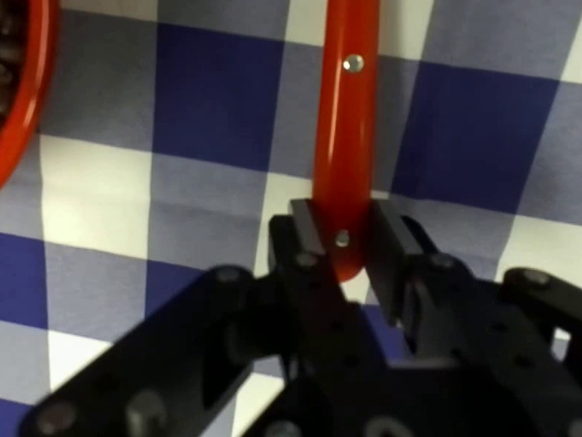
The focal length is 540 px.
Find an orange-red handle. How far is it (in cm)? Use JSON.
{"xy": [351, 30], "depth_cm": 14.7}
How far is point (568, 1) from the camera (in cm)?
14.9
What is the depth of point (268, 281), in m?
0.126
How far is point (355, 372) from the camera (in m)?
0.087
